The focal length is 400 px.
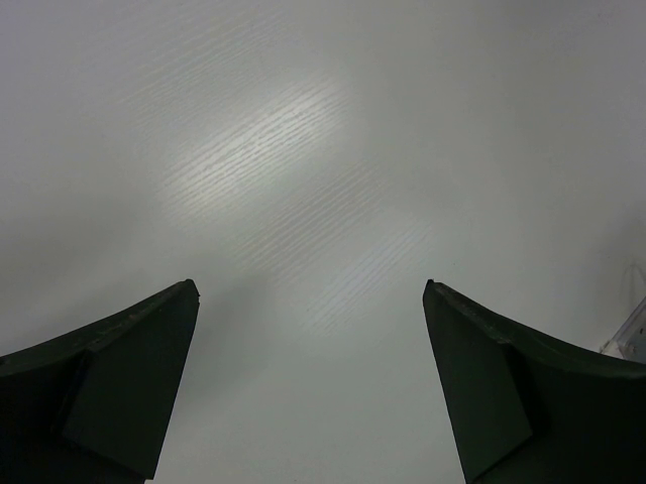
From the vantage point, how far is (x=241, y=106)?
0.873 feet

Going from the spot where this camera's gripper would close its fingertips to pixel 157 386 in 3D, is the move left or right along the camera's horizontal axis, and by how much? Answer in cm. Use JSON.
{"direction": "left", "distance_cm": 4.3}

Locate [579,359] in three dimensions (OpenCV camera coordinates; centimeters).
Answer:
(4.7, 2.2, 7.3)

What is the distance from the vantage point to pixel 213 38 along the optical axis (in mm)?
256

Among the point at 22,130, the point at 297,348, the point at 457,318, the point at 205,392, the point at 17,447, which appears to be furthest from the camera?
the point at 297,348

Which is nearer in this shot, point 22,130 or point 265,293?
point 22,130

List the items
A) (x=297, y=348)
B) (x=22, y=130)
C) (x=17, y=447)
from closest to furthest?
(x=17, y=447), (x=22, y=130), (x=297, y=348)

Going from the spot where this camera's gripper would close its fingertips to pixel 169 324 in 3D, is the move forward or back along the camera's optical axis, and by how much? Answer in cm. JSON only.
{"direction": "back", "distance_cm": 2.6}

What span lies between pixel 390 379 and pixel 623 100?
1.350 feet

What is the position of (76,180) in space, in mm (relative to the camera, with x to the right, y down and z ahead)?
(-146, -36, 229)

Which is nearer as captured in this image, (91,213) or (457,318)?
(457,318)

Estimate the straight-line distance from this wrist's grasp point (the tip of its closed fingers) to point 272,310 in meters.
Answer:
0.142

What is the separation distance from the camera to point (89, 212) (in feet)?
0.764

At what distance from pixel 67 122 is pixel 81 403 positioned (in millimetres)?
204

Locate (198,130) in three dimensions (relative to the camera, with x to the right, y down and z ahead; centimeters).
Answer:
(-8.3, -7.3, 25.5)

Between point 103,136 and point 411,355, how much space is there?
11.08 inches

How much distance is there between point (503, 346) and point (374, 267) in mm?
234

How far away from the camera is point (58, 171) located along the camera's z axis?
22.5 centimetres

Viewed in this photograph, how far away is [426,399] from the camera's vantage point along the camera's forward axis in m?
0.350

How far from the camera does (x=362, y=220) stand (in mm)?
311

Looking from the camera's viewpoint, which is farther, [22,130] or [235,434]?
[235,434]

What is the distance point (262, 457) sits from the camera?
0.948 ft

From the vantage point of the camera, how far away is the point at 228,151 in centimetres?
26.4

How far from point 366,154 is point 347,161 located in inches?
0.72

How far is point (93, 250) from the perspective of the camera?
23.5cm

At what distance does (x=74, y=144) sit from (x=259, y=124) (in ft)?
0.370

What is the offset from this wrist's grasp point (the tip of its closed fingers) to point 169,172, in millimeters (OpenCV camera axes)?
(-93, -63, 101)
